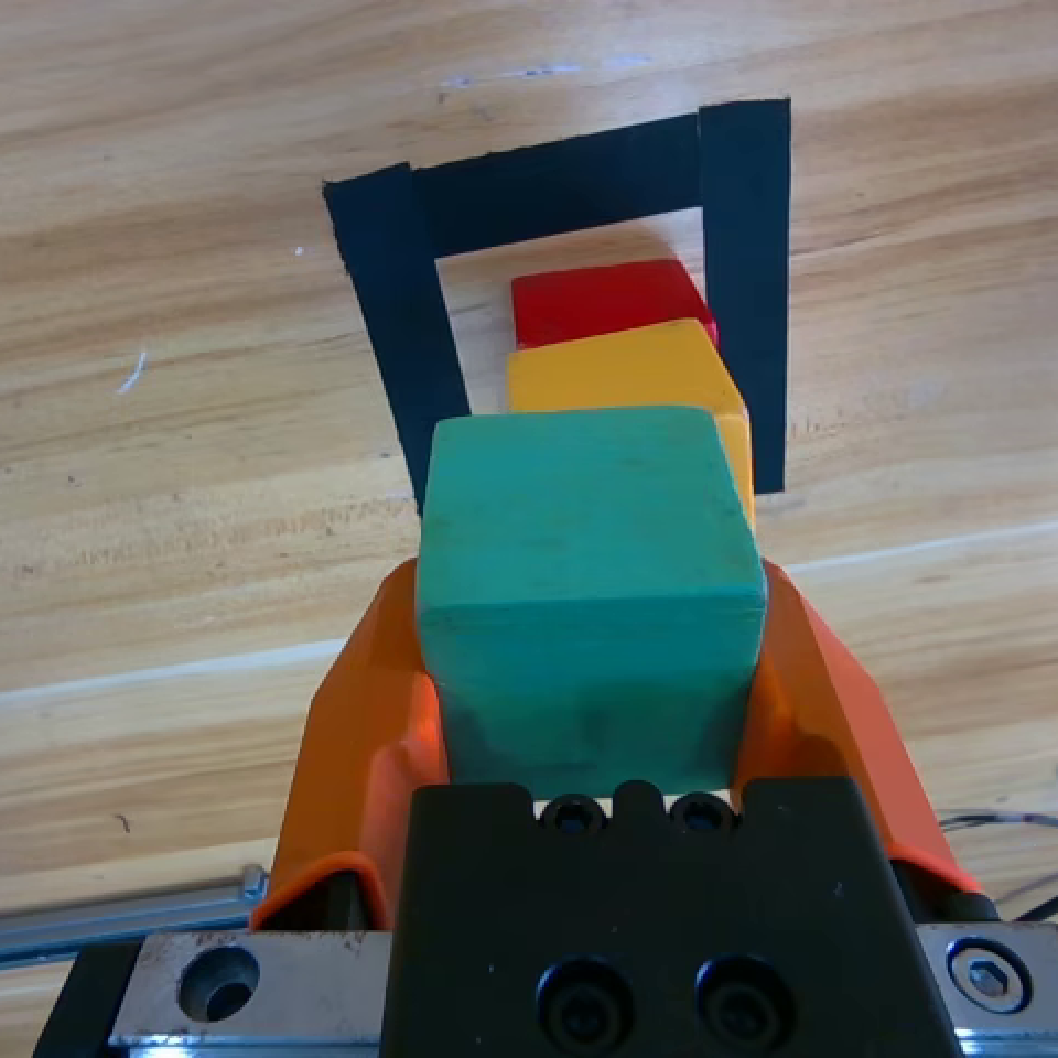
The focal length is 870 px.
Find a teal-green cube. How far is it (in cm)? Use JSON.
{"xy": [594, 605], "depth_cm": 10.3}
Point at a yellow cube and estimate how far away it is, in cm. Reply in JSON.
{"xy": [666, 362], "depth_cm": 15.6}
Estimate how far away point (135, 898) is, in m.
0.34
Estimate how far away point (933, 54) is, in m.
0.18
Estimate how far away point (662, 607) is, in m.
0.10
